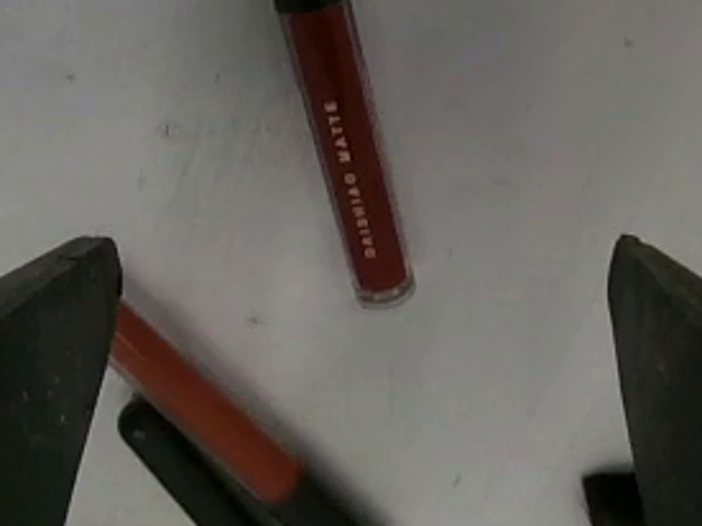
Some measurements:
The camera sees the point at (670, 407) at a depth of 11.5 cm.
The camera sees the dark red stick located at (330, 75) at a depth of 17.8 cm.
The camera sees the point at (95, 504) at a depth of 24.2 cm.
